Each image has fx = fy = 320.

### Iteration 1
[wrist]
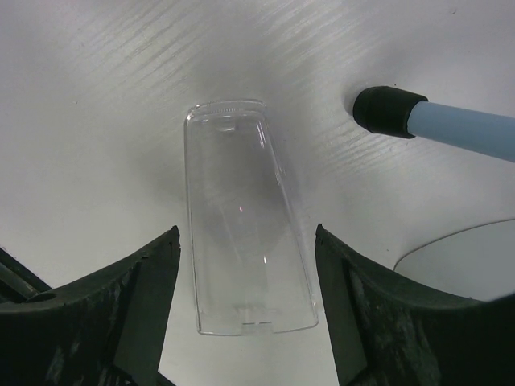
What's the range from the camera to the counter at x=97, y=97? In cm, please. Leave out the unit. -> 14.1
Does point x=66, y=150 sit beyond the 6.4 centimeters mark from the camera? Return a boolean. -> true
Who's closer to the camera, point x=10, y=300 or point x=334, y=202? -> point x=334, y=202
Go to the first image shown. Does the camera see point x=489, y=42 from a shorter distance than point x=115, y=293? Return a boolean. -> false

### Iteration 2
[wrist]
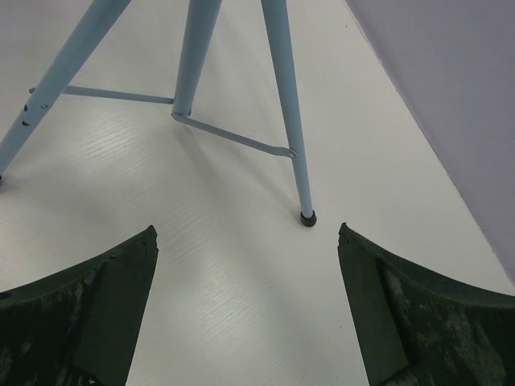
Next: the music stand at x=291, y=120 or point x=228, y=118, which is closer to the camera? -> music stand at x=291, y=120
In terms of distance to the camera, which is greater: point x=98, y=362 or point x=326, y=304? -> point x=326, y=304

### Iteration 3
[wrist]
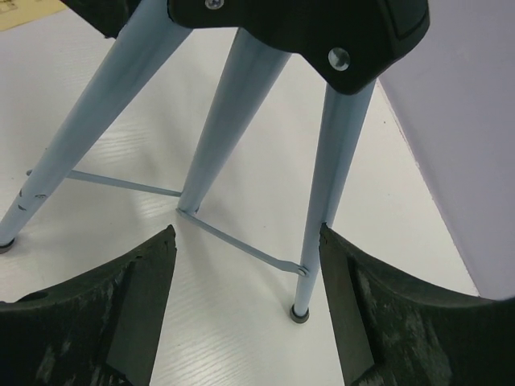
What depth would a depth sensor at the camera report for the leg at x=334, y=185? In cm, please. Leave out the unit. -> 13.7
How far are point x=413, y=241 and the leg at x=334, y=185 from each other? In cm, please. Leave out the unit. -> 33.0
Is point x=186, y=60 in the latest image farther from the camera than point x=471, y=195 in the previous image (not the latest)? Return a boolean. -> false
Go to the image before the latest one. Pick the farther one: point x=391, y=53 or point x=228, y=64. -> point x=391, y=53
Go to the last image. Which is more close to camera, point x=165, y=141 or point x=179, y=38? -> point x=179, y=38
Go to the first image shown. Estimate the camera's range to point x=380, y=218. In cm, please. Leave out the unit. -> 17.3
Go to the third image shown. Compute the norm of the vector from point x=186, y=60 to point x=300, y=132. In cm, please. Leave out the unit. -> 16.4
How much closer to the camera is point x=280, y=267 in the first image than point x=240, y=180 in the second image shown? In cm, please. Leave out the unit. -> 19.9
